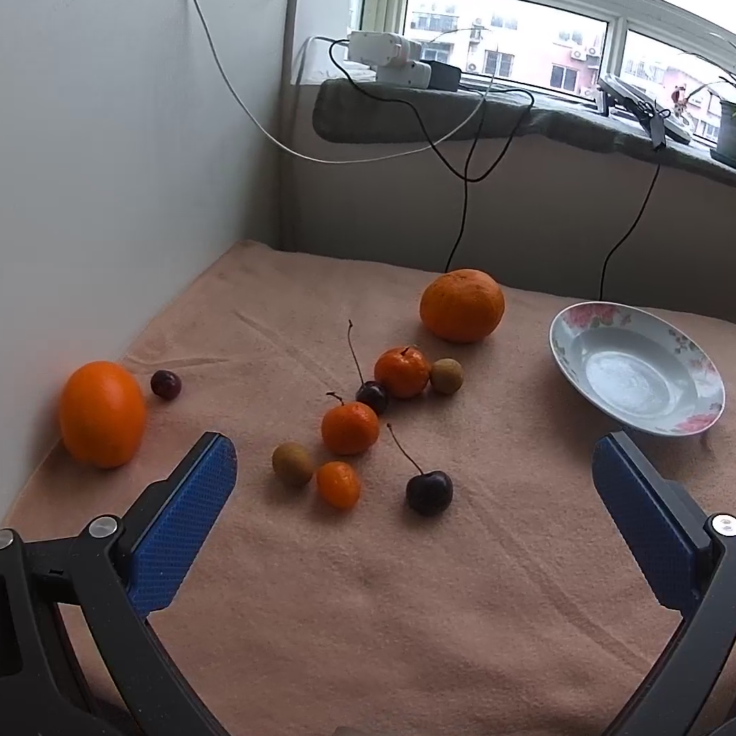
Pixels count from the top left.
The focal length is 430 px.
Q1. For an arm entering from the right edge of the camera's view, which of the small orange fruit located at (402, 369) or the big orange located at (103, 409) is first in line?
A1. the small orange fruit

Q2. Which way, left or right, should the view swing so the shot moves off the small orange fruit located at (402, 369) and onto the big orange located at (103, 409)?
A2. left

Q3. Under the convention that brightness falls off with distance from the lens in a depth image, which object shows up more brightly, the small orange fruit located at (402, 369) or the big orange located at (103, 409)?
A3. the big orange

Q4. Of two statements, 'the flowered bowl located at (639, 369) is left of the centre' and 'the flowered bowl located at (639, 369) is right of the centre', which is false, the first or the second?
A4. the first

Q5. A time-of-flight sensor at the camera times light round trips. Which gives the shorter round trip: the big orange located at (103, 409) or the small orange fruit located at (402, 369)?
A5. the big orange

